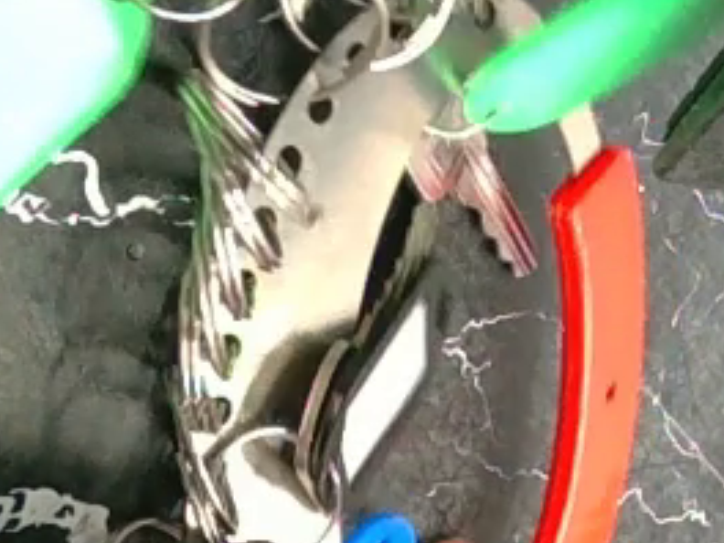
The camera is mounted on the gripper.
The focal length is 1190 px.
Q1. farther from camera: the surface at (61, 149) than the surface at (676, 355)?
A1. No

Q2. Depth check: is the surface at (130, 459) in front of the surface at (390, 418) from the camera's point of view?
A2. Yes

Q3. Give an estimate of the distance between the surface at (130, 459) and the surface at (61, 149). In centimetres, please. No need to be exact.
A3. 4

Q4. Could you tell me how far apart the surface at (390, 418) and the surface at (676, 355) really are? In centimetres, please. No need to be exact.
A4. 11

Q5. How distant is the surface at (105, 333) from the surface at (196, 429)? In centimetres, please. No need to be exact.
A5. 2

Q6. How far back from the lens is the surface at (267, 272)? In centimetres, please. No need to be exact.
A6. 15

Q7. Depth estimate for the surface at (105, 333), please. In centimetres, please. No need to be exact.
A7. 14

